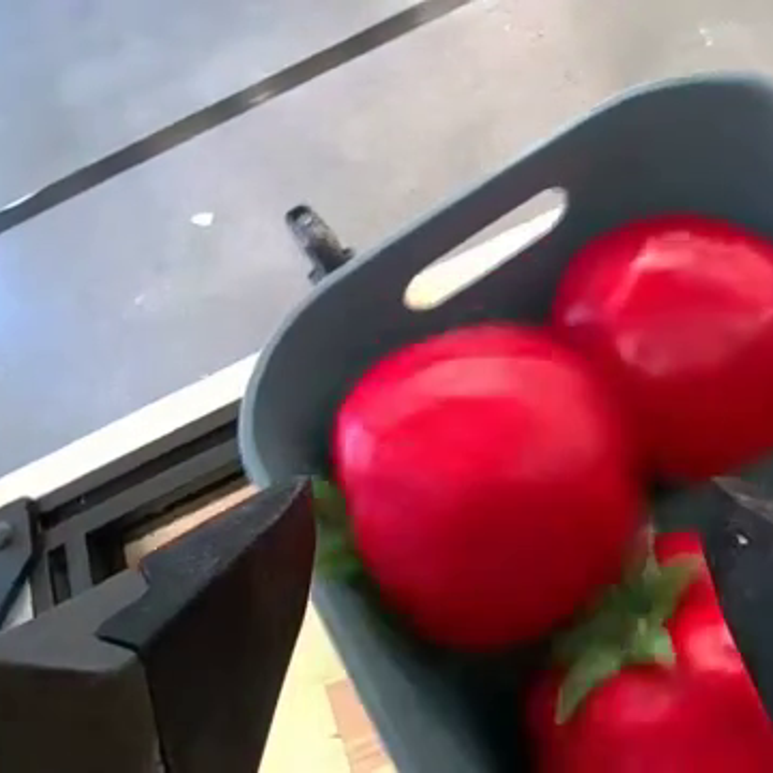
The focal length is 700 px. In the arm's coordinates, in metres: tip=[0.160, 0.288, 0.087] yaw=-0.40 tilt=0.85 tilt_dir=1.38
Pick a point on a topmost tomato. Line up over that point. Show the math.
Topmost tomato: pixel (482, 484)
Spot straight below the gripper: (541, 561)
Gap right in the image ≈ -0.010 m
Gap up in the image ≈ 0.012 m
Image right, in the arm's axes = (cos(yaw), sin(yaw)) = (cos(-0.40), sin(-0.40)) = (0.921, -0.389)
Image up, in the arm's axes = (-sin(yaw), cos(yaw)) = (0.389, 0.921)
Move = gap right × image right + gap up × image up = -0.010 × (0.921, -0.389) + 0.012 × (0.389, 0.921) = (-0.005, 0.015) m
New position = tip + move = (0.160, 0.288) + (-0.005, 0.015) = (0.155, 0.303) m
Distance to move = √((-0.005)² + 0.015²) = 0.016 m
Already lined up (within 0.02 m)? 0.016 < 0.02, so yes
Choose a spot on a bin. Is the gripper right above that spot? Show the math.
Bin: pixel (471, 194)
Spot straight below the gripper: (541, 561)
Gap right in the image ≈ -0.009 m
Gap up in the image ≈ 0.079 m
Image right, in the arm's axes = (cos(yaw), sin(yaw)) = (cos(-0.40), sin(-0.40)) = (0.921, -0.389)
Image up, in the arm's axes = (-sin(yaw), cos(yaw)) = (0.389, 0.921)
Move = gap right × image right + gap up × image up = -0.009 × (0.921, -0.389) + 0.079 × (0.389, 0.921) = (0.022, 0.076) m
New position = tip + move = (0.160, 0.288) + (0.022, 0.076) = (0.182, 0.364) m
Distance to move = √(0.022² + 0.076²) = 0.079 m
Lined up (within 0.02 m)? 0.079 ≥ 0.02, so no
